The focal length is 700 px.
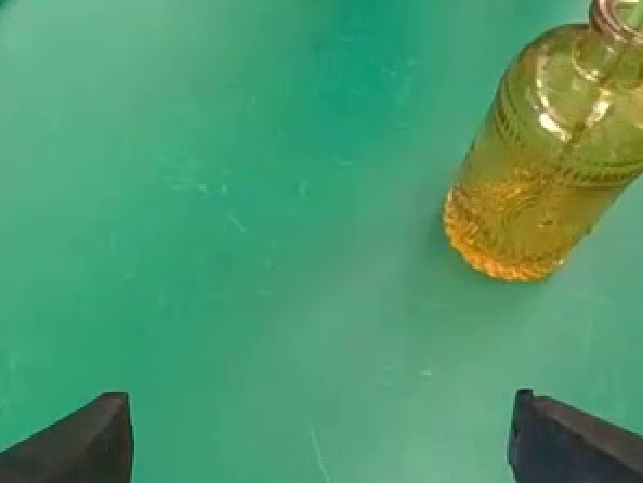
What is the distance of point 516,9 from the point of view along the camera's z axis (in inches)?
16.96

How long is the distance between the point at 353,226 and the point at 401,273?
0.032m

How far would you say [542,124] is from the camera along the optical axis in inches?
10.39

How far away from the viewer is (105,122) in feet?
1.132

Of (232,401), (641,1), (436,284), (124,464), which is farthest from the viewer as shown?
(436,284)

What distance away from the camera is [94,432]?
3.37 inches

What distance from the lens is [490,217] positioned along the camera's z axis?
30.4 cm

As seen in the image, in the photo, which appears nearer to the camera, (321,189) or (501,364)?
(501,364)

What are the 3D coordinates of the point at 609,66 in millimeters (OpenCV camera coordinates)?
(97, -59, 251)

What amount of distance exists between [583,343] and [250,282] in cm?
14.9

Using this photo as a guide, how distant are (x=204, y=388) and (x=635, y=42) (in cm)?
19.6

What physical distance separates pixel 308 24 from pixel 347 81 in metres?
0.046

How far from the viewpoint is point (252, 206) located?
0.329 metres

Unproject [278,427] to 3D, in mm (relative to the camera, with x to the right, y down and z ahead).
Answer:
(-17, 74, 271)

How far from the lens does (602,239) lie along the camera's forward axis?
0.351m

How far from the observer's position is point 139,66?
0.368 meters

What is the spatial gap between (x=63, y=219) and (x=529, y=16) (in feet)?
0.950

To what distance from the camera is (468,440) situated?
28.0 cm

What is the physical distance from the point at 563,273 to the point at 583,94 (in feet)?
0.341

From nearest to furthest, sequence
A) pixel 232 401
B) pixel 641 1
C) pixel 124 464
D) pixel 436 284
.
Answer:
pixel 124 464 < pixel 641 1 < pixel 232 401 < pixel 436 284

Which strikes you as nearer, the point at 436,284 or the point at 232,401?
the point at 232,401

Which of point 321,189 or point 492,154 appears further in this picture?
point 321,189

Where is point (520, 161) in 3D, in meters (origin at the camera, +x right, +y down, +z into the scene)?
(0.075, -0.030, 0.276)
